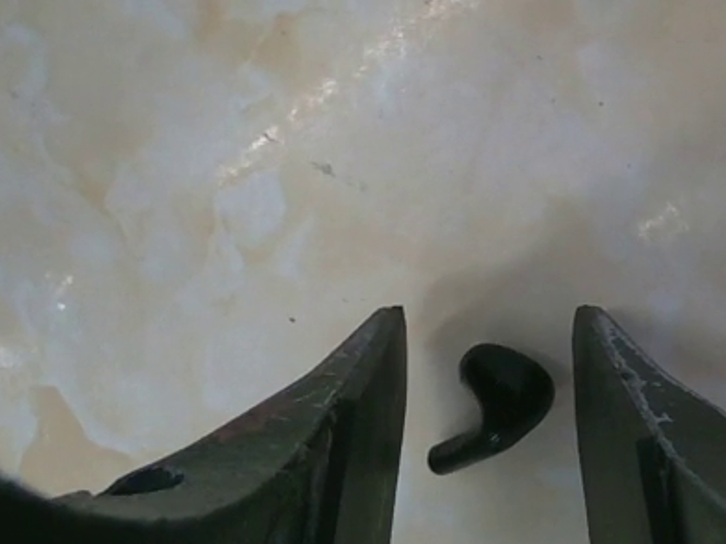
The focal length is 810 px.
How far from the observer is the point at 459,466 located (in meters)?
0.159

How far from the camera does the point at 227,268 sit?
18.1 cm

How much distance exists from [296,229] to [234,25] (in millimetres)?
45

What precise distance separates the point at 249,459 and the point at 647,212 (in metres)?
0.090

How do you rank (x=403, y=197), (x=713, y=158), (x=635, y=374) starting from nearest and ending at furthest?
(x=635, y=374), (x=713, y=158), (x=403, y=197)

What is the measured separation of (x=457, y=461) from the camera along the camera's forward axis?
0.157 meters

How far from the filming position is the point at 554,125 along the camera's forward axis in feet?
0.481

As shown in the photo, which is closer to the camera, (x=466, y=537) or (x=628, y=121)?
(x=628, y=121)

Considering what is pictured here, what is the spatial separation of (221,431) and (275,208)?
87mm

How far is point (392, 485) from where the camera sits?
0.422 ft

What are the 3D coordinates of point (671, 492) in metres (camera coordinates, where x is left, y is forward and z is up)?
(-0.027, 0.068, -0.019)

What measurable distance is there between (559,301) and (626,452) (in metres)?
0.068

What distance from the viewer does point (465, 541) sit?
0.164 metres

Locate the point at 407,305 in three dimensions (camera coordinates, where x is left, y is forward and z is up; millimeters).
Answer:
(-9, 164, -7)

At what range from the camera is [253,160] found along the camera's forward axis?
0.175m

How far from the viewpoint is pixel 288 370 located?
0.177 meters

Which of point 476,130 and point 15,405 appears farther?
point 15,405

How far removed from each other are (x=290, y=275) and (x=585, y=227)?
63 mm

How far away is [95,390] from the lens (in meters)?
0.200

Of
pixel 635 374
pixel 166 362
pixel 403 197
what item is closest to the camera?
pixel 635 374

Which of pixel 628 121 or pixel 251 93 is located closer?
pixel 628 121

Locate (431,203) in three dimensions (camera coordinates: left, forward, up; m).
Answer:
(-0.014, 0.159, 0.014)
